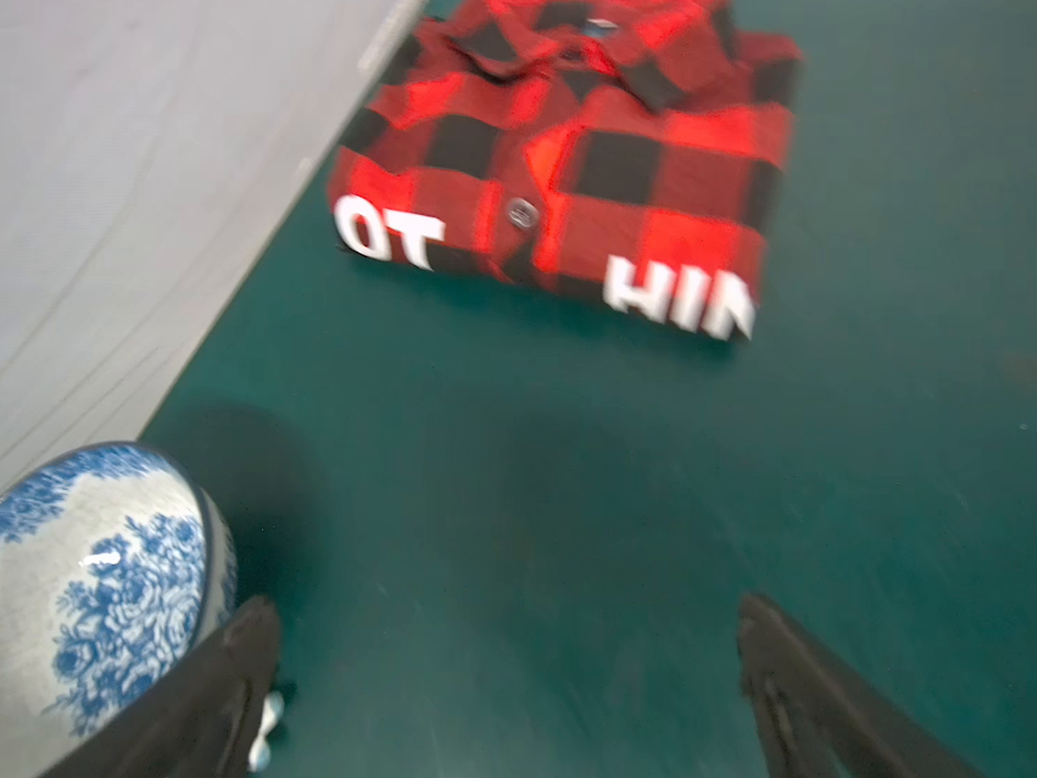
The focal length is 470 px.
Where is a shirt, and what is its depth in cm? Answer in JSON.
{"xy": [562, 151], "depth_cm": 22.7}
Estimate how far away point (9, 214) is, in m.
0.227
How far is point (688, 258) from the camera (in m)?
0.207
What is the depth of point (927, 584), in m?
0.174
